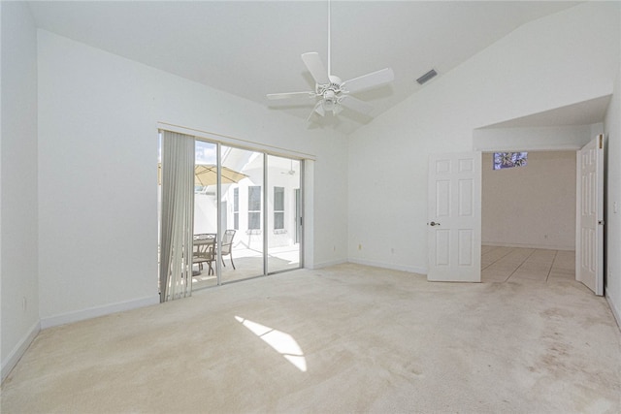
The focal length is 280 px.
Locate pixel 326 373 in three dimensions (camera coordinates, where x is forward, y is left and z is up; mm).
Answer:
(2053, -117, -1225)

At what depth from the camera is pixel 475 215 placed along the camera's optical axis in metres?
4.62

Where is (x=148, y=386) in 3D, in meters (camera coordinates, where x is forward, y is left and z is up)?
(1.90, 1.10, -1.22)

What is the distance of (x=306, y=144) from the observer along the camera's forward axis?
5.56 m

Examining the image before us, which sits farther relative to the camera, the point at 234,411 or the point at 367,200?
the point at 367,200

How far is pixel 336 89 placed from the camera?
2662 mm

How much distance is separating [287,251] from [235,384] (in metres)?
4.35

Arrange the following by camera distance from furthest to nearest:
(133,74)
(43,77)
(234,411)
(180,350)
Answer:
(133,74) → (43,77) → (180,350) → (234,411)

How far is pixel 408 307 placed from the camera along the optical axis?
11.2 ft

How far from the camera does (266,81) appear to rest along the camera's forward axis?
421cm

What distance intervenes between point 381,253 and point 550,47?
13.5 ft

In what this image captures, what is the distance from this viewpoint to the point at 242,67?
3.84 metres

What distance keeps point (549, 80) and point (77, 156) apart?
5.93 meters

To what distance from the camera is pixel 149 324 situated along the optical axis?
9.64 ft

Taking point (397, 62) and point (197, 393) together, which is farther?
point (397, 62)

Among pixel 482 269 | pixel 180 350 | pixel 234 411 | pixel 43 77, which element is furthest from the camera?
pixel 482 269

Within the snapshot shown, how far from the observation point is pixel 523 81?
4047mm

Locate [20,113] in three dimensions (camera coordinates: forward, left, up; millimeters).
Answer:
(2406, 2491, 801)

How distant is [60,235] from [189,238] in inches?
53.1

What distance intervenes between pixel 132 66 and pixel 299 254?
4126 millimetres

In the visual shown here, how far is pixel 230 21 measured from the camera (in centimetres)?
314

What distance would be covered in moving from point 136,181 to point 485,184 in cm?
981

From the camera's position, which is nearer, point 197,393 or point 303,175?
point 197,393
